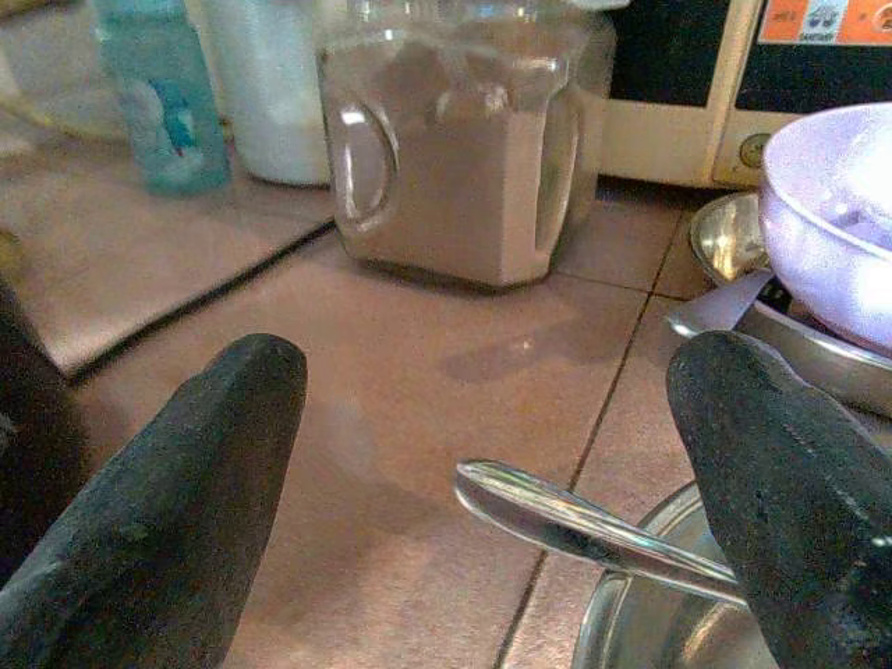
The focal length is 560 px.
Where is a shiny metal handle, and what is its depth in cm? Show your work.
Pixel: (586, 523)
Opposite edges: (589, 561), (611, 514)
Apparent size = √((611 − 589)² + (561 − 514)²) = 52 px
Real size ≈ 1.1 cm
Depth = focal length × real size / apparent size = 560 × 1.1 / 52 = 11.8 cm
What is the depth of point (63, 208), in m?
0.38
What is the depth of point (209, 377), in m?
0.08
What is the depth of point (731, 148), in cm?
31.0
